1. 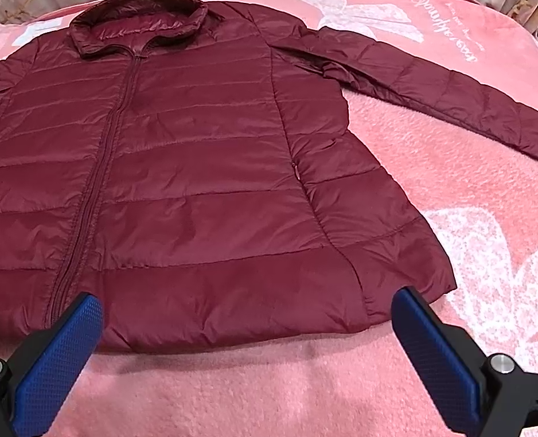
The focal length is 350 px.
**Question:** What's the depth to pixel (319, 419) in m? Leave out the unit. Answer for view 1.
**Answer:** 0.197

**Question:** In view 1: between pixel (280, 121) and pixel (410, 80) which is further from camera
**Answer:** pixel (410, 80)

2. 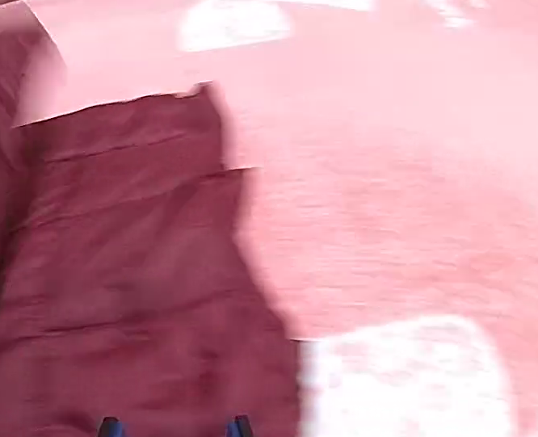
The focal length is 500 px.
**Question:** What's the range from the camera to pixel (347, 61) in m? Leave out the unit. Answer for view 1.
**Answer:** 0.425

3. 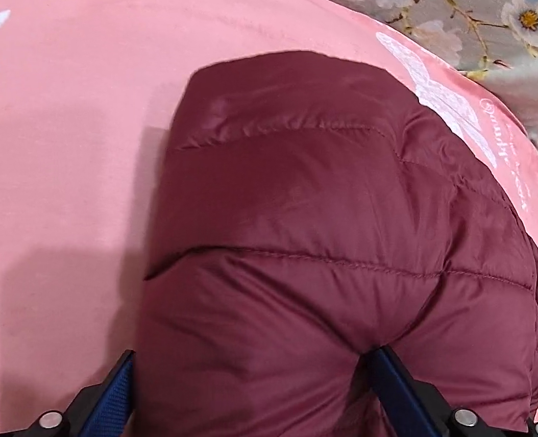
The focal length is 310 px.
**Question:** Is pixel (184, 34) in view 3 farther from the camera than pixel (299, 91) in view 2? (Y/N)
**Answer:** N

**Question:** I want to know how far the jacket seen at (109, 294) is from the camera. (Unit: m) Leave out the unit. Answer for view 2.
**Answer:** 0.214

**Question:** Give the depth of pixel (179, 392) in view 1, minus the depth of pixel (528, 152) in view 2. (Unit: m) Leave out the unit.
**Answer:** -0.125

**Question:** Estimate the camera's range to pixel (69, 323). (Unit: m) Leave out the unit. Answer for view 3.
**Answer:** 0.109

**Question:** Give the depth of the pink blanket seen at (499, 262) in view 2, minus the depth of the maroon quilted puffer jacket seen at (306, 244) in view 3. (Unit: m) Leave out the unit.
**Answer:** 0.157

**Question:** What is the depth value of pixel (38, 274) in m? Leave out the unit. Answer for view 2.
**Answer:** 0.222

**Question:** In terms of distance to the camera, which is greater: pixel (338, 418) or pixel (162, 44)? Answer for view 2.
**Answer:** pixel (162, 44)

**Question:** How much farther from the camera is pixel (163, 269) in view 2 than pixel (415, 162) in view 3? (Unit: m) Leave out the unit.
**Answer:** 0.091

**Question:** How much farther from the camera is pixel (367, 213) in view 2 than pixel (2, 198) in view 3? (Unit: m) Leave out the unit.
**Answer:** 0.162

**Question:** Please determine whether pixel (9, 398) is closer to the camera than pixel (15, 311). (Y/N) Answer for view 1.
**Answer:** Y

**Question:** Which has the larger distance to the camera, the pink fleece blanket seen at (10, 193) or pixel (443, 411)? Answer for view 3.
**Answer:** pink fleece blanket seen at (10, 193)

